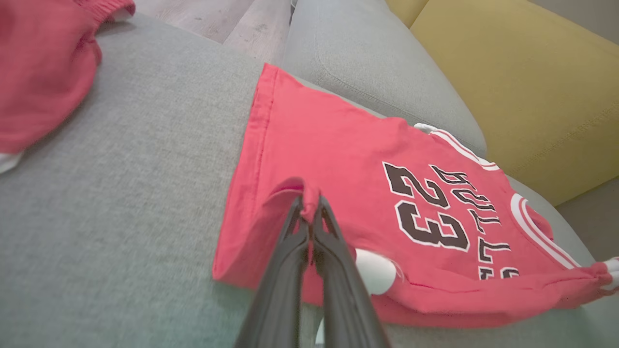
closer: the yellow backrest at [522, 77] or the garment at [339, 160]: the garment
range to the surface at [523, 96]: 24.9 inches
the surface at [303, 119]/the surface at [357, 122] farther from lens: the surface at [357, 122]
